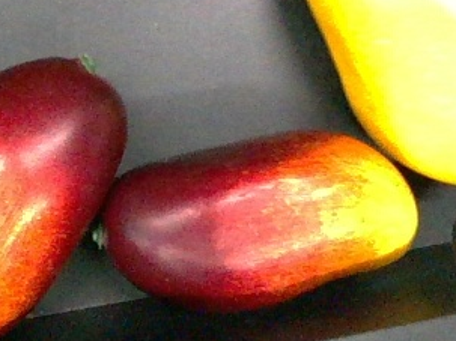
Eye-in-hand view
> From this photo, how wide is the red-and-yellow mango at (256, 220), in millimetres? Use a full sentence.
The breadth of the red-and-yellow mango at (256, 220) is about 58 mm.
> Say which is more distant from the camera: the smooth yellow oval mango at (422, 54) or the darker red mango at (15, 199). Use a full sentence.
As for the smooth yellow oval mango at (422, 54) and the darker red mango at (15, 199), the farther away is the smooth yellow oval mango.
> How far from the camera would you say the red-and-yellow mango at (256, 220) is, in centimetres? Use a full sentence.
The red-and-yellow mango at (256, 220) lies at roughly 20.6 cm from the camera.
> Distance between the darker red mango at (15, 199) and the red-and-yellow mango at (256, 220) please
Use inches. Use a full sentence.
The estimated distance from the red-and-yellow mango at (256, 220) to the darker red mango at (15, 199) is 3.2 in.
